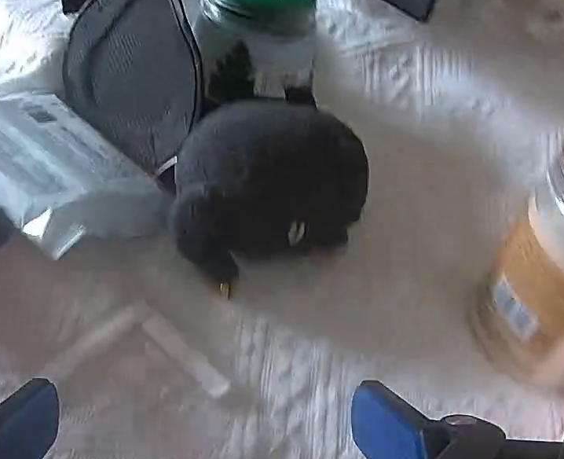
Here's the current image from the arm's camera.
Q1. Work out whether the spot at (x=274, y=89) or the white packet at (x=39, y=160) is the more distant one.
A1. The more distant is the spot at (x=274, y=89).

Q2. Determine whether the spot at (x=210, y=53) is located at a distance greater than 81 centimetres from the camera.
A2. Nope

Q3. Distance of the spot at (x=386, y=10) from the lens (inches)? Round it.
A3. Depth: 16 inches.

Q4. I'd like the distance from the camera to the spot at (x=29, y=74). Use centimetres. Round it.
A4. 33 centimetres.

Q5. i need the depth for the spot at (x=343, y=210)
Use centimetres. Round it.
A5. 27 centimetres or so.

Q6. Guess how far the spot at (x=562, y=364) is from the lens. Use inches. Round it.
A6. It's 10 inches away.

